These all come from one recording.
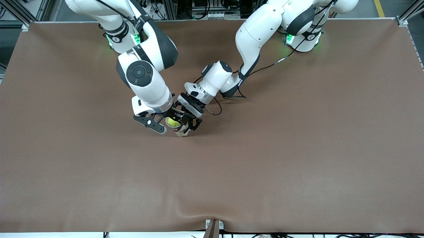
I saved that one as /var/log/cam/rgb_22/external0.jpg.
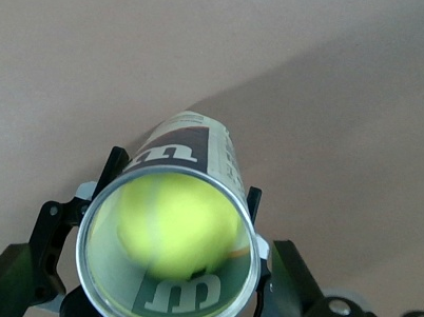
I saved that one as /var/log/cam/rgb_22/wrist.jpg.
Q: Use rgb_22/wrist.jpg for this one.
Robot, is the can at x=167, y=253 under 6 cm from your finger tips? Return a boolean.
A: true
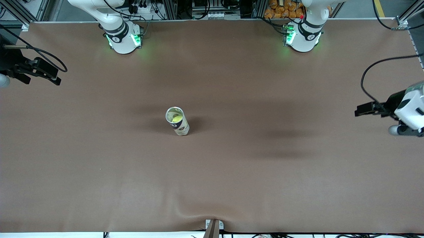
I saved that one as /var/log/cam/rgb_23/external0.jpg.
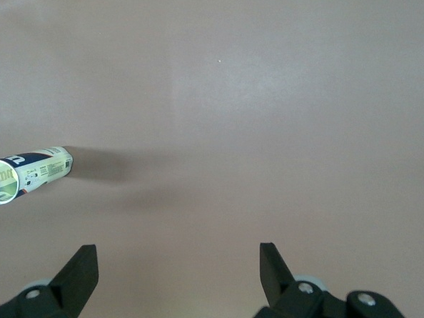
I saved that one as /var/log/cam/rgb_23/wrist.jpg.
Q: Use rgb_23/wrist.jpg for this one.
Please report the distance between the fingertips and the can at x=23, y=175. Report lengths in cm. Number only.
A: 41
